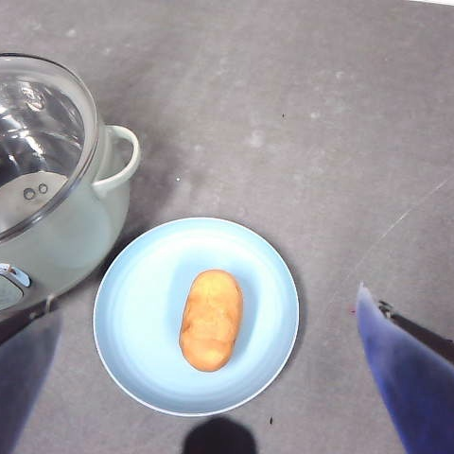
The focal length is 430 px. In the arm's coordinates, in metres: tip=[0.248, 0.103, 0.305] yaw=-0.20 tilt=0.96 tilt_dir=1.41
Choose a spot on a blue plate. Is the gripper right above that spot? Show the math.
Blue plate: at (141, 298)
Where the gripper would land: (222, 441)
Offset right in the picture: about -0.083 m
Offset up in the picture: about 0.130 m
Picture right, in the arm's axes = (cos(yaw), sin(yaw)) = (cos(-0.20), sin(-0.20)) = (0.980, -0.199)
Picture up, in the arm's axes = (-sin(yaw), cos(yaw)) = (0.199, 0.980)
Move = offset right * picture right + offset up * picture up = -0.083 * (0.980, -0.199) + 0.130 * (0.199, 0.980) = (-0.055, 0.144) m
Target = tip + move = (0.248, 0.103) + (-0.055, 0.144) = (0.193, 0.247) m
Distance to move = sqrt((-0.055)^2 + 0.144^2) = 0.154 m
Lined up (within 0.02 m)? 0.154 >= 0.02, so no
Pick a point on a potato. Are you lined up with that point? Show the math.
Potato: at (212, 316)
Where the gripper would land: (222, 441)
Offset right in the picture: about -0.008 m
Offset up in the picture: about 0.090 m
Picture right, in the arm's axes = (cos(yaw), sin(yaw)) = (cos(-0.20), sin(-0.20)) = (0.980, -0.199)
Picture up, in the arm's axes = (-sin(yaw), cos(yaw)) = (0.199, 0.980)
Move = offset right * picture right + offset up * picture up = -0.008 * (0.980, -0.199) + 0.090 * (0.199, 0.980) = (0.010, 0.090) m
Target = tip + move = (0.248, 0.103) + (0.010, 0.090) = (0.258, 0.193) m
Distance to move = sqrt(0.010^2 + 0.090^2) = 0.091 m
Lined up (within 0.02 m)? 0.091 >= 0.02, so no
